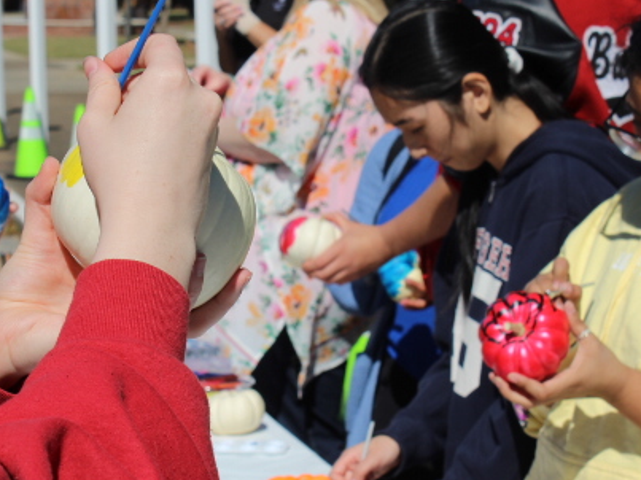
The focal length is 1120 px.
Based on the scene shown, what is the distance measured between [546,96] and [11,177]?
364 inches

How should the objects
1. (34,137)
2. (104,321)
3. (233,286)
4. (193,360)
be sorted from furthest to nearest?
(34,137)
(193,360)
(233,286)
(104,321)

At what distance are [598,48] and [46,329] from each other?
8.33ft

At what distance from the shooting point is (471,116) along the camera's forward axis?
3.08 meters

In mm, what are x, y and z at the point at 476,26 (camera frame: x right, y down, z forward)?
(439, -604, 3175)

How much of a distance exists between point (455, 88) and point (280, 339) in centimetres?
162

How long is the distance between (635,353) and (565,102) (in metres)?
1.41

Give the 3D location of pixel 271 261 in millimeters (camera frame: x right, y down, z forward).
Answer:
(-187, 81, 4236)

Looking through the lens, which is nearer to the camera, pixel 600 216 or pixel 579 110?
pixel 600 216

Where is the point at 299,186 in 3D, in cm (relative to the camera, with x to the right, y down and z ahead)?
(-8, -20, 423)

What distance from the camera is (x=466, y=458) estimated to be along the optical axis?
107 inches

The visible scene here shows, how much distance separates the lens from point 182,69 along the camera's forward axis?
38.4 inches

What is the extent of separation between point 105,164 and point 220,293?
340 mm

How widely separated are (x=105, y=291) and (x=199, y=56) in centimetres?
639

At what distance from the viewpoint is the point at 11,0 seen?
66.7 metres

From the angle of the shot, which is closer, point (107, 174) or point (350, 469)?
point (107, 174)

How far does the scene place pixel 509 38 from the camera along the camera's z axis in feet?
11.3

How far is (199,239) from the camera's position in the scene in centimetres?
115

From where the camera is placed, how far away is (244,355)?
4.28m

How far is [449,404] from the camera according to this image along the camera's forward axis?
122 inches

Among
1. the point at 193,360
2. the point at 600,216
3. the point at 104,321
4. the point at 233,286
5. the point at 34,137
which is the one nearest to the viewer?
the point at 104,321

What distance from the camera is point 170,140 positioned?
3.14 feet

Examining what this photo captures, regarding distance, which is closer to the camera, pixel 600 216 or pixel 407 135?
pixel 600 216
